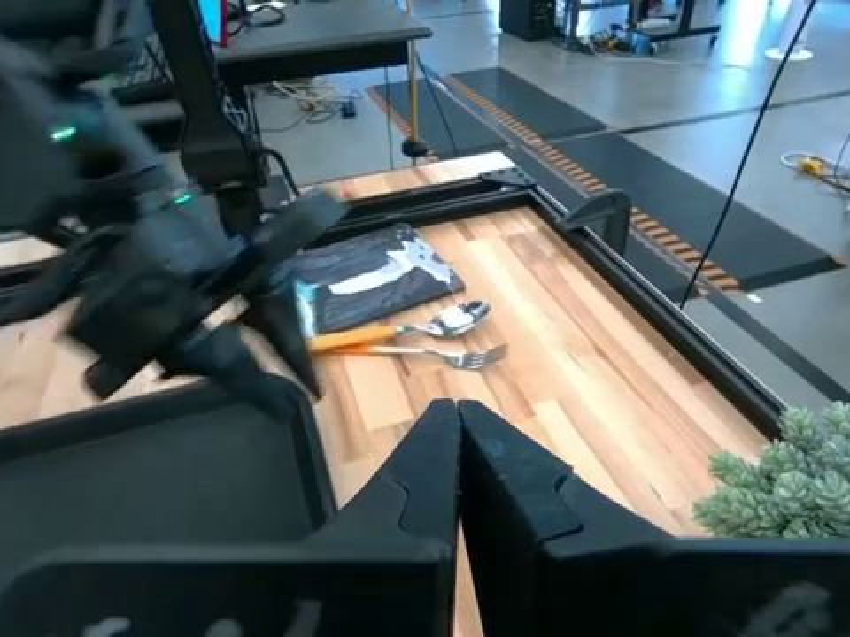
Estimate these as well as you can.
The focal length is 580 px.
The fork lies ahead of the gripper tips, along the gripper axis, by 40 cm.
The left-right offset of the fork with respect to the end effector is 4 cm right.
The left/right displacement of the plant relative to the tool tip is 19 cm right.
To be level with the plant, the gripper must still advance 12 cm.
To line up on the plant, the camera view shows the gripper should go down.
